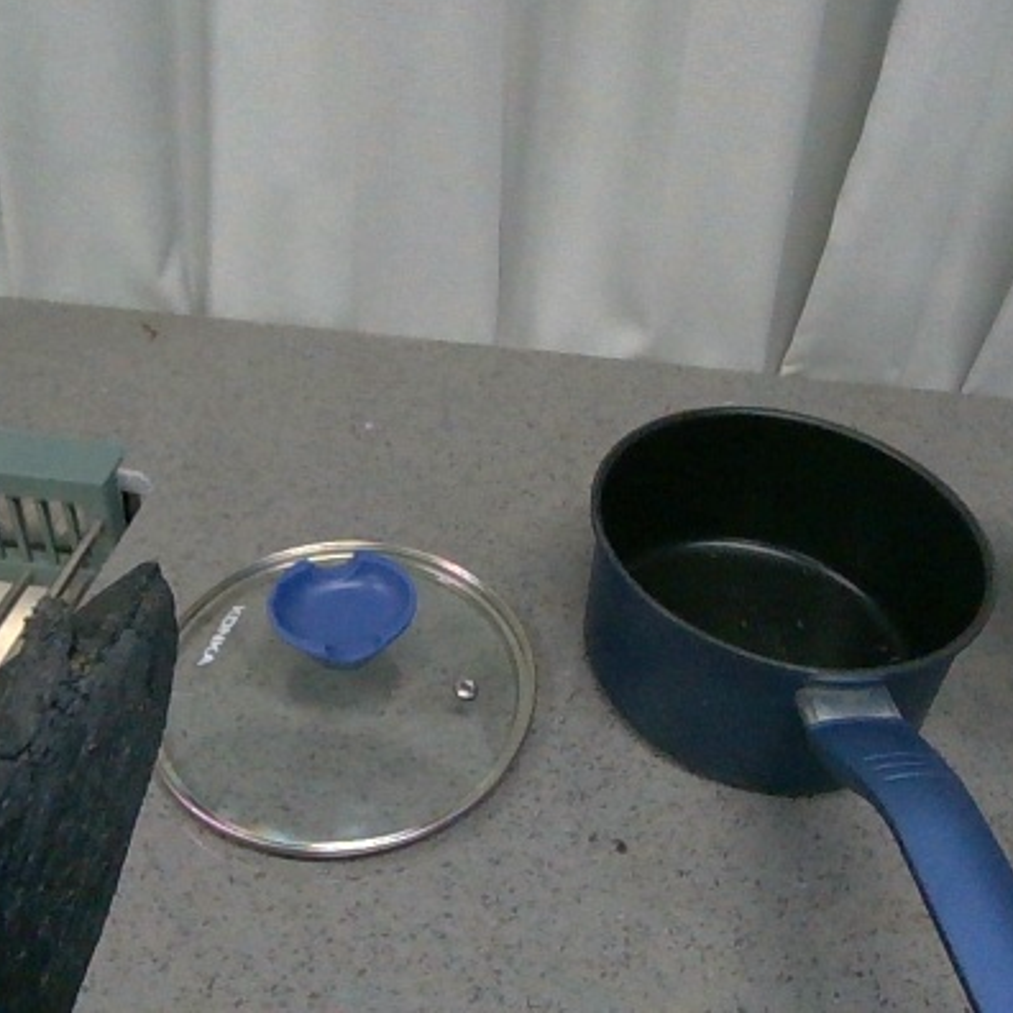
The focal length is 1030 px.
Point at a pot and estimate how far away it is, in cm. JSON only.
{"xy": [791, 579], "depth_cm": 52.4}
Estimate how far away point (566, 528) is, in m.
0.560
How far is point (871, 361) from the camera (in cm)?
69.8
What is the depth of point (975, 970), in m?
0.264
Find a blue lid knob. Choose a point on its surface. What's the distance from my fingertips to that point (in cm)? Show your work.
Where the fingertips would meet: at (601, 601), depth ≈ 10.2 cm
Blue lid knob: at (349, 610), depth ≈ 43.0 cm
Forward = object depth - fingertip depth = 43.0 - 10.2 = 32.8 cm
Right of the fingertips ≈ -7.3 cm
Down from the fingertips ≈ 6.3 cm
Total distance = √(forward² + right² + down²) = √(32.8² + (-7.3)² + 6.3²) = 34.2 cm
